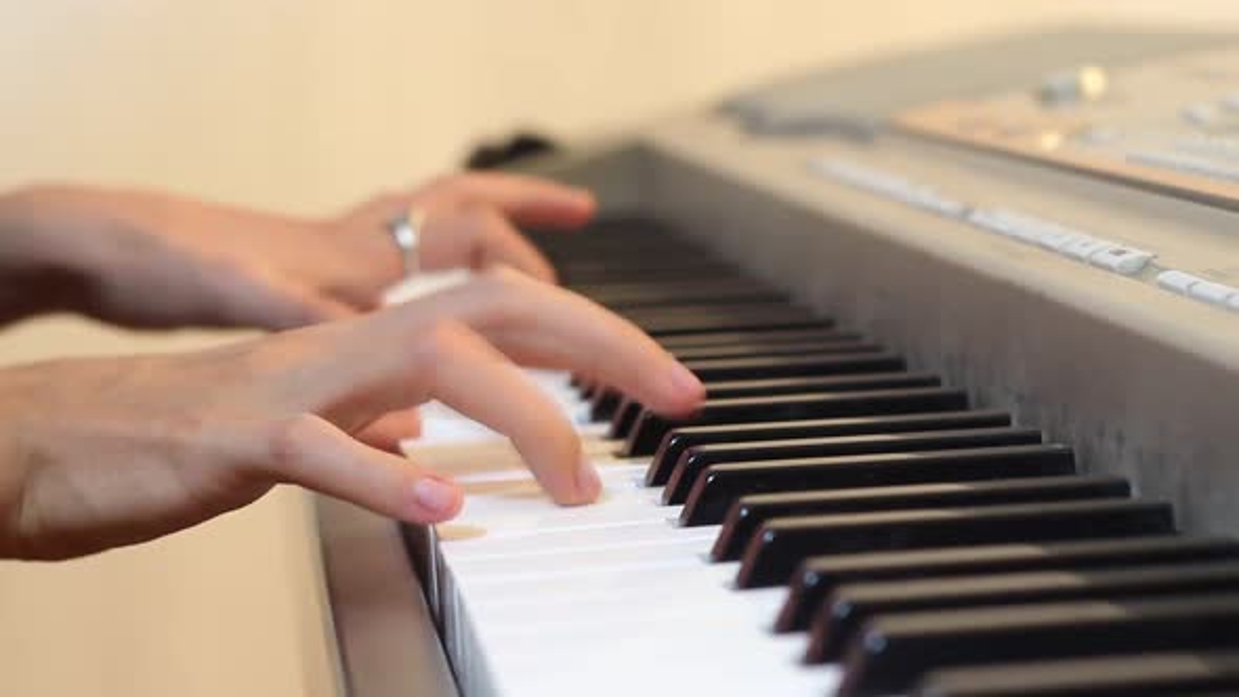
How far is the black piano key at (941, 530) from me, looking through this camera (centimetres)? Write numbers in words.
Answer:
Forty-four centimetres.
